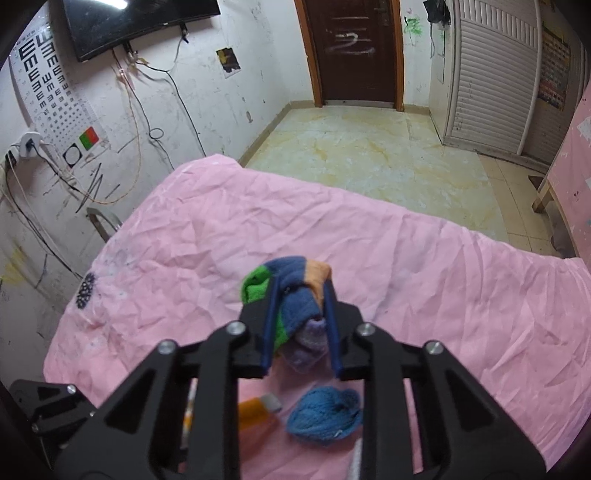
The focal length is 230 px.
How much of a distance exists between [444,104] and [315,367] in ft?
6.152

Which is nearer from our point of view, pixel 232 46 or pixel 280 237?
pixel 280 237

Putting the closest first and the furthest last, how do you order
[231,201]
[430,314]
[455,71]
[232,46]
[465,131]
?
[430,314], [231,201], [455,71], [232,46], [465,131]

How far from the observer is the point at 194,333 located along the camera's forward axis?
0.137 meters

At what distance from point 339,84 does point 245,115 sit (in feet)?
3.515

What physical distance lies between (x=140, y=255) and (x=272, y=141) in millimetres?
1799

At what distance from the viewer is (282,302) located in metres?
0.108

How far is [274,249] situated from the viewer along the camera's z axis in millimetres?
168

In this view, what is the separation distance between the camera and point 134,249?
196mm

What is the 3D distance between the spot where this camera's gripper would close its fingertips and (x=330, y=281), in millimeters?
25

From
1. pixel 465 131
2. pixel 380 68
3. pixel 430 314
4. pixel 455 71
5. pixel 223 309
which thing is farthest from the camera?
pixel 380 68

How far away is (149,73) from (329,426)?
1.258 metres

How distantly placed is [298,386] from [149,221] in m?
0.225

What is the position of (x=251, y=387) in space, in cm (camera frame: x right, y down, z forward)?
(-2.9, 9.3, 11.1)

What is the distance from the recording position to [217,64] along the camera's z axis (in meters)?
1.096

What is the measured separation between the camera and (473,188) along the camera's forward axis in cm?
111.7

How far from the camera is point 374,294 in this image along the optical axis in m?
0.135

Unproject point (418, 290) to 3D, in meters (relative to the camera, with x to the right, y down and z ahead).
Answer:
(0.077, 0.037, 0.129)

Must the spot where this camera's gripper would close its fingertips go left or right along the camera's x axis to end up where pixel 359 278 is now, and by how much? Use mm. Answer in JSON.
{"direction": "right", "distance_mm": 38}

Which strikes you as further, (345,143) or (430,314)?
(345,143)

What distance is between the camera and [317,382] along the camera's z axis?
0.356 ft

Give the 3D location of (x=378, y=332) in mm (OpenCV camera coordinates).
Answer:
(29, 37, 75)

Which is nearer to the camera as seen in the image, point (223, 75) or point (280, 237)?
point (280, 237)

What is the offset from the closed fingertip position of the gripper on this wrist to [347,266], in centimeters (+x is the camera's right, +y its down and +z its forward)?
(3.1, -1.4, 2.1)

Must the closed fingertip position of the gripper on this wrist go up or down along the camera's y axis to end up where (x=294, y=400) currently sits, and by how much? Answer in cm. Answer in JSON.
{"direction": "down", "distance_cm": 5.8}

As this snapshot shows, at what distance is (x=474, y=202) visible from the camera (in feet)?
3.470

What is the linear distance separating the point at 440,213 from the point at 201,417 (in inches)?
51.13
